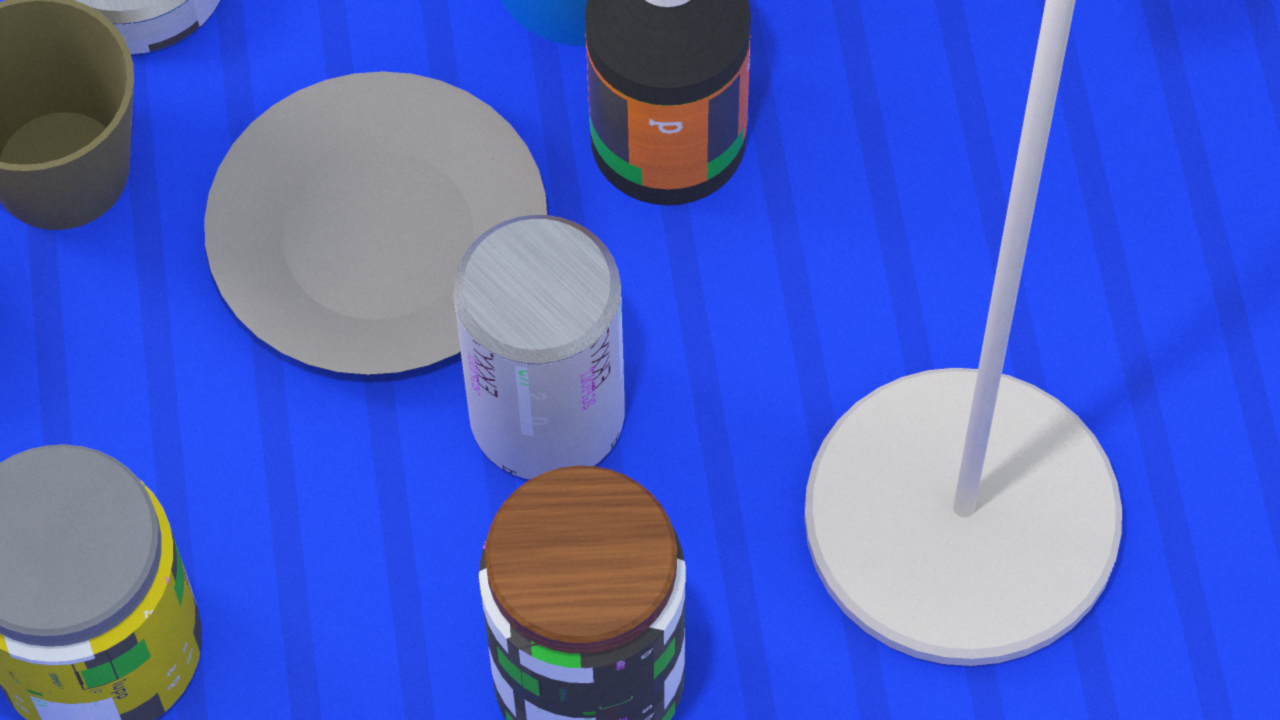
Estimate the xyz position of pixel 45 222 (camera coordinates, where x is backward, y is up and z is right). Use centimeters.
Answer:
(-148.4, 6.0, -25.9)

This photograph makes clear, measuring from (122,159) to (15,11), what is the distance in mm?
77

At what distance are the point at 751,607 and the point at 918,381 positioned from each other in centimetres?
12.1

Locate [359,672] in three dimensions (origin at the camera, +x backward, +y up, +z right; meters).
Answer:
(-1.402, -0.128, -0.115)

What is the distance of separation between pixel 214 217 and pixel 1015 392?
0.35 m

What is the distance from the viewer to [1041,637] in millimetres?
1393

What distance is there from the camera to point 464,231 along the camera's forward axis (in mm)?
1487

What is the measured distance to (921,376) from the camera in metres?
1.44

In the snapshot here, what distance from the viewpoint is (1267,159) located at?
59.18 inches

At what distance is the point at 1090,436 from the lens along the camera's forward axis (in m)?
1.43

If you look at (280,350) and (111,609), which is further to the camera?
(280,350)

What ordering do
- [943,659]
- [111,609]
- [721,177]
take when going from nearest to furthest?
[111,609]
[943,659]
[721,177]

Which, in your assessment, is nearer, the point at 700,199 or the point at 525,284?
the point at 525,284

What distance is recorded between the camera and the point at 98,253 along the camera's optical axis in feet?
4.88

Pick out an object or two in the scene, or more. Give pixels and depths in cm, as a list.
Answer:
- jar (584, 600): 127.0 cm
- can (541, 344): 133.1 cm

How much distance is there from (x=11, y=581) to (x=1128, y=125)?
0.54 metres

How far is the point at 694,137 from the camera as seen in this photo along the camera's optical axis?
4.741ft

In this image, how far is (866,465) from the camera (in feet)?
4.68
